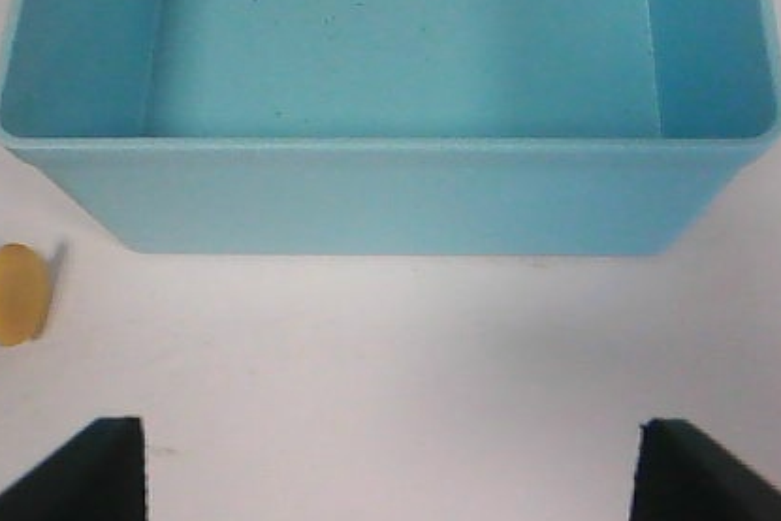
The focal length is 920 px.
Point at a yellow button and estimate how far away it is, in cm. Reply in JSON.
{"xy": [15, 283], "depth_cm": 35.8}
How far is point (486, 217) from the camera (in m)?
0.334
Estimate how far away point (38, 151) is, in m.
0.290
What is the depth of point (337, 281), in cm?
37.8
